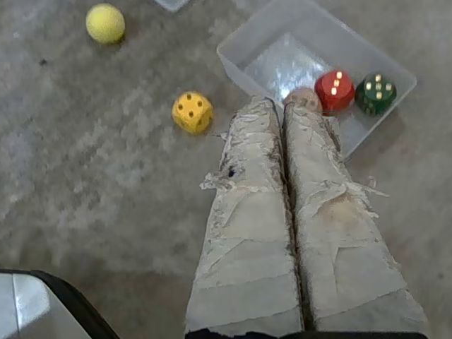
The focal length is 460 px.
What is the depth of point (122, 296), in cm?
65.9
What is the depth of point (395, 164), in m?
0.713
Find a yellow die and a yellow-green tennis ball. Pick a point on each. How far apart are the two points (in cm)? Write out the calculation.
Yellow die: at (193, 110), depth ≈ 70.6 cm
Yellow-green tennis ball: at (105, 22), depth ≈ 77.7 cm
Gap across the image ≈ 22.2 cm
Depth gap = 77.7 - 70.6 = 7.1 cm
Distance = √(gap across the image² + depth gap²) = √(22.2² + 7.1²) = 23.3 cm
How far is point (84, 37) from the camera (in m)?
0.830
